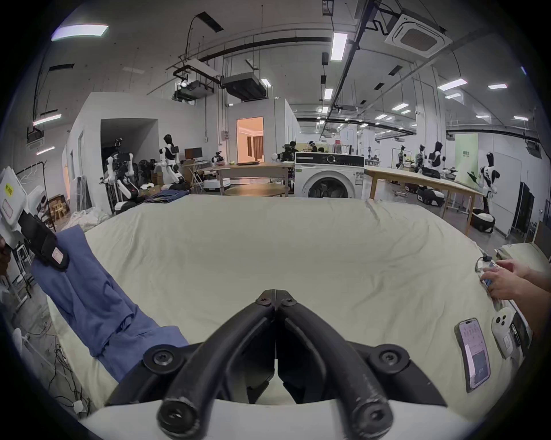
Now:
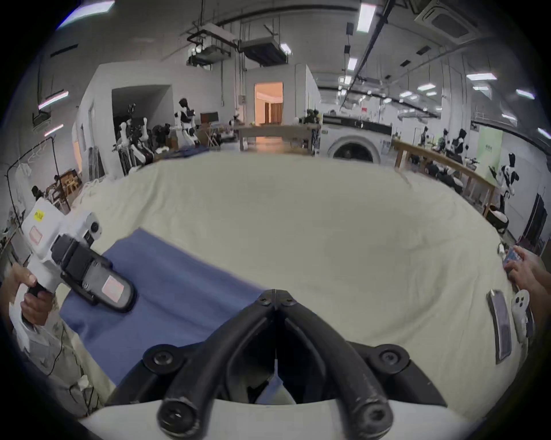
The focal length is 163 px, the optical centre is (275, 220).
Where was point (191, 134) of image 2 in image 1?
[175, 171]
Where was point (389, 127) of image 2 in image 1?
[361, 157]
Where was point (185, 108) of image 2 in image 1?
[170, 145]
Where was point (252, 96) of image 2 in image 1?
[234, 132]
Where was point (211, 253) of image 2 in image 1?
[179, 311]
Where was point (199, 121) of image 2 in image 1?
[183, 157]
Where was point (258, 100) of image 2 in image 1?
[241, 134]
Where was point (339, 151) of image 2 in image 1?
[315, 185]
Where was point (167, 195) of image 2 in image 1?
[146, 248]
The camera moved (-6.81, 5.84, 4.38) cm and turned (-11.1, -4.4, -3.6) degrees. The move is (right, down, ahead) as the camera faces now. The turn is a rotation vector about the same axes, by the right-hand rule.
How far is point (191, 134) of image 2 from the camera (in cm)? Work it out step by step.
Match in image 1: (175, 171)
Lens distortion: too large to triangulate
Estimated depth: about 311.3 cm
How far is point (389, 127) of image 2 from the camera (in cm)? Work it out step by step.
Match in image 1: (361, 157)
Lens distortion: too large to triangulate
Estimated depth: about 93.5 cm
